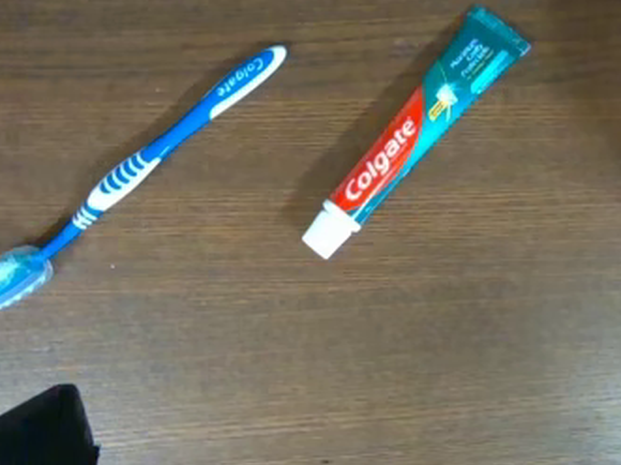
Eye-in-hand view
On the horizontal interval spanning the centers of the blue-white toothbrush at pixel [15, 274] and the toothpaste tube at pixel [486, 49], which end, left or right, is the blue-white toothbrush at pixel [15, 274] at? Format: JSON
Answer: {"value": "left"}
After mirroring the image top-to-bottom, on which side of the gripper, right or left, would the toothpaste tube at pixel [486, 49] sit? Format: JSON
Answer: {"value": "right"}
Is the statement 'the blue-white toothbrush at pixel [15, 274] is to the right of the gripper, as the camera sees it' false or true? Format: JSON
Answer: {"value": "false"}
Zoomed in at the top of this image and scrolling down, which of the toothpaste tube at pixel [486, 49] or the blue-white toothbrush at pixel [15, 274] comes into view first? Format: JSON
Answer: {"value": "the toothpaste tube"}
